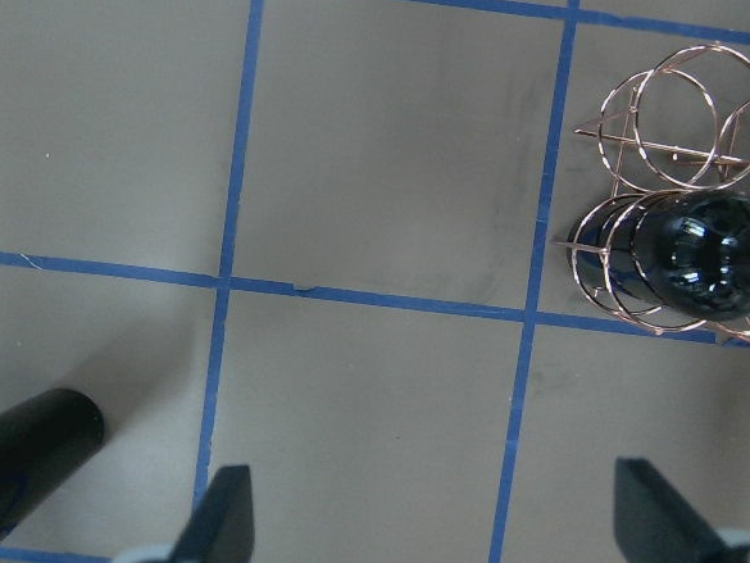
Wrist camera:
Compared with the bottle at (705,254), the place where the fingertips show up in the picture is lower.
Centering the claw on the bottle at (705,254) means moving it 6 inches to the right and 2 inches up.
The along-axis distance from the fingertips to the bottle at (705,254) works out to 6 inches.
